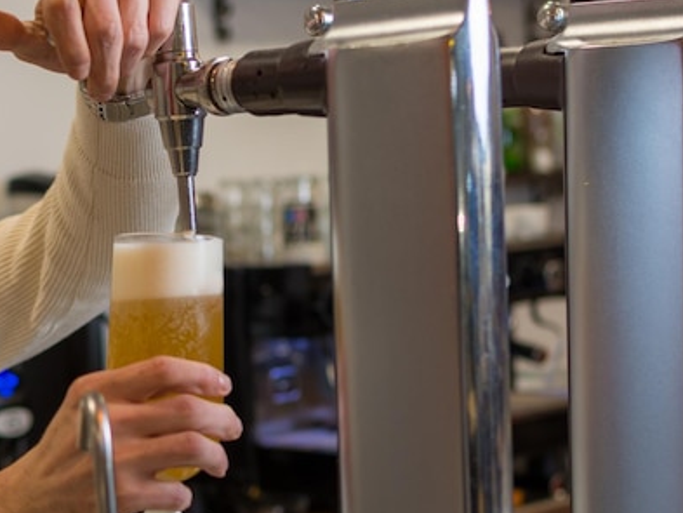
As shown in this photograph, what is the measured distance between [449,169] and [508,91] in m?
0.15

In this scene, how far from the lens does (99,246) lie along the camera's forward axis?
49.8 inches

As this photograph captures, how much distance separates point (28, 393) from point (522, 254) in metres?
1.28

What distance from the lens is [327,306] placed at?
2.80 meters

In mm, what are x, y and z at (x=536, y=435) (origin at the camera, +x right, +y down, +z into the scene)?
(414, 380, 3108)

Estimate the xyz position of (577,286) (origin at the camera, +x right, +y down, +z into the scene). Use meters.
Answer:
(0.08, 0.01, 0.50)

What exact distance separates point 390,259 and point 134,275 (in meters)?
0.25

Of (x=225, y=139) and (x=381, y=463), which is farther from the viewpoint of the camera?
(x=225, y=139)

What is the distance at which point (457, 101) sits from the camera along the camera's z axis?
0.44 m

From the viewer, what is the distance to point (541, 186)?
12.8 ft

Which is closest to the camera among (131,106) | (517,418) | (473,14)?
(473,14)

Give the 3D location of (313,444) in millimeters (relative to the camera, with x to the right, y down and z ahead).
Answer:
(-53, 356, 2787)

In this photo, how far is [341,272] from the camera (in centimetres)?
46

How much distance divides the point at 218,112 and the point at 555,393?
274 cm

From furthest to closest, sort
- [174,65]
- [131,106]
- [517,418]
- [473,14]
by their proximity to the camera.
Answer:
1. [517,418]
2. [131,106]
3. [174,65]
4. [473,14]

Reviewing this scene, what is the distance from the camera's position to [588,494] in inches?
19.9

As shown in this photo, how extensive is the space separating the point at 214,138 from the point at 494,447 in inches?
113

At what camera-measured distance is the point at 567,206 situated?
1.65 feet

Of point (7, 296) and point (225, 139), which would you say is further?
point (225, 139)

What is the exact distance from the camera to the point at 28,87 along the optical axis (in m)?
3.04

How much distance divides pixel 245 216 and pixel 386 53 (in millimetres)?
2643

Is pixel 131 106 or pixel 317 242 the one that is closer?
pixel 131 106

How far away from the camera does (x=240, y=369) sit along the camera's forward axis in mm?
2708
